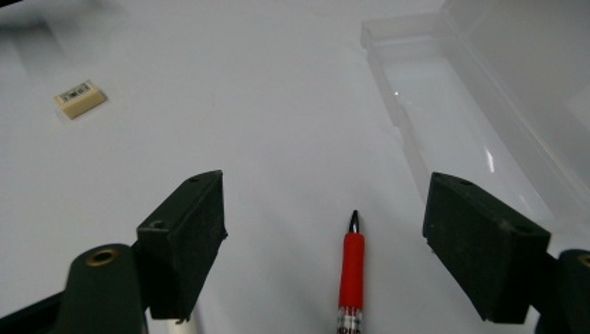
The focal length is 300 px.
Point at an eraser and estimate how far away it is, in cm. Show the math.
Position in the image: (81, 99)
Edge pixels: (61, 109), (97, 89)
Apparent size = √((97 − 61)² + (109 − 89)²) = 41 px
Real size ≈ 3.3 cm
Depth = focal length × real size / apparent size = 300 × 3.3 / 41 = 24.1 cm
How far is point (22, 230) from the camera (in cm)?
19.6
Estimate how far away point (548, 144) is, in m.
0.203
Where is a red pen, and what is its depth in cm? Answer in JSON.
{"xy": [352, 267], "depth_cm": 15.6}
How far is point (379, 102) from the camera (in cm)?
24.0
